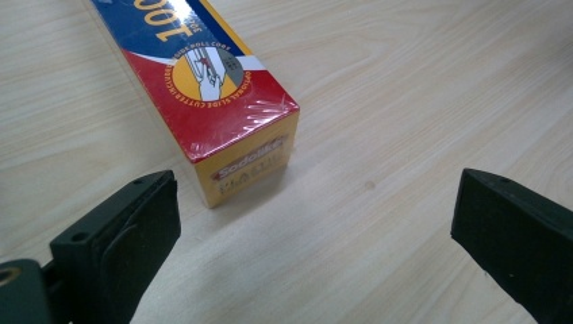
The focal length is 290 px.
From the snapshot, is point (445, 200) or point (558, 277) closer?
point (558, 277)

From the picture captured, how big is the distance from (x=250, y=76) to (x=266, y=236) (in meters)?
0.079

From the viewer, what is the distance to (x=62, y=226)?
139 millimetres

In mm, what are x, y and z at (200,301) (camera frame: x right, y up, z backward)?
(-38, -63, -130)

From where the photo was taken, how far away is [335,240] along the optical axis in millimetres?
152

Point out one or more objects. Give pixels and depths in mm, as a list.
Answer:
- box (216,101): 120 mm

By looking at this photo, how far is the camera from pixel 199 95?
120 millimetres

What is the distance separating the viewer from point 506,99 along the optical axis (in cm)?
22.5

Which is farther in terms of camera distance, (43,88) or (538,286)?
(43,88)

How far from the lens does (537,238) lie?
0.065m

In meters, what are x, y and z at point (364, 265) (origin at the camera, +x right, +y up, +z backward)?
(0.040, -0.053, -0.148)

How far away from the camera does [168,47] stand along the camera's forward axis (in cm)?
13.0

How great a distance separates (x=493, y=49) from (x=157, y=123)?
28.1 centimetres

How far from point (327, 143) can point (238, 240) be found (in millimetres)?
79

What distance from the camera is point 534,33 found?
0.905 ft

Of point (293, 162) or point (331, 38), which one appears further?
point (331, 38)

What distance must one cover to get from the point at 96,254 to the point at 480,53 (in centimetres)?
30.1

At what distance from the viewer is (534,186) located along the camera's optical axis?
18.8 centimetres
